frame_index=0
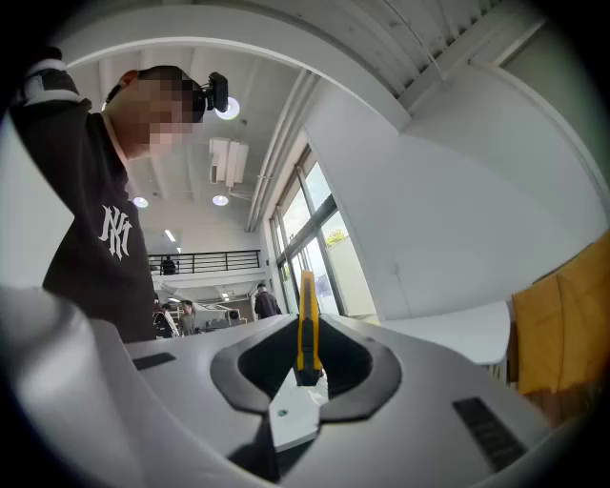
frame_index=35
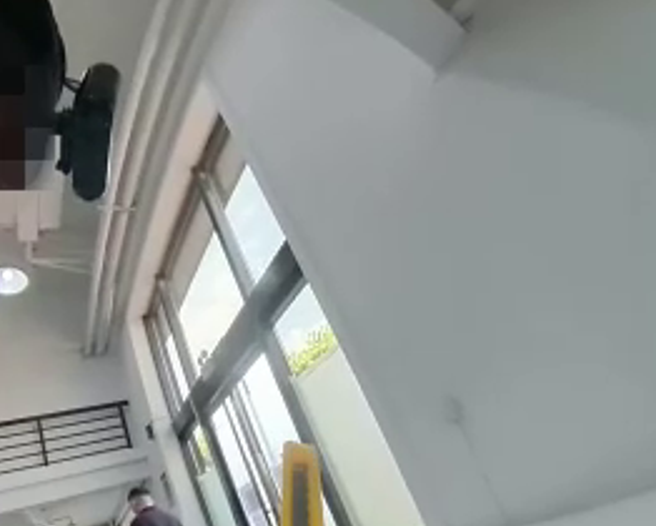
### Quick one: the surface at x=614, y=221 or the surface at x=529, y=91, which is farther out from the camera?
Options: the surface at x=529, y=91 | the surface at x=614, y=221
the surface at x=529, y=91

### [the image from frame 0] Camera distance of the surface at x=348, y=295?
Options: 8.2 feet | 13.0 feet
8.2 feet

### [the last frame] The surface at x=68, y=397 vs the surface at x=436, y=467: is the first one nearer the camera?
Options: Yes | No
No

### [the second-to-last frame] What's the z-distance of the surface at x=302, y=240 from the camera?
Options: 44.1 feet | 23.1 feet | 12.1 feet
12.1 feet

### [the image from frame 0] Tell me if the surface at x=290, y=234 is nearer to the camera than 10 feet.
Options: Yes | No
No

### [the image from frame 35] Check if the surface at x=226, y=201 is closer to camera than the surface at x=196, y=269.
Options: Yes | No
Yes

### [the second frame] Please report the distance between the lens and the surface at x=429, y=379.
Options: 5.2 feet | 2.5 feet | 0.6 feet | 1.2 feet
5.2 feet

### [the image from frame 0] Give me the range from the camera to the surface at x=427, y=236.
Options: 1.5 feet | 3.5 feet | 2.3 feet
3.5 feet

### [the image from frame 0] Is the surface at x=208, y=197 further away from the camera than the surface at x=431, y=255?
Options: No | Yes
Yes

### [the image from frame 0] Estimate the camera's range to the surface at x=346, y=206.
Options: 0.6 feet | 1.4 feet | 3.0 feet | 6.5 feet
6.5 feet

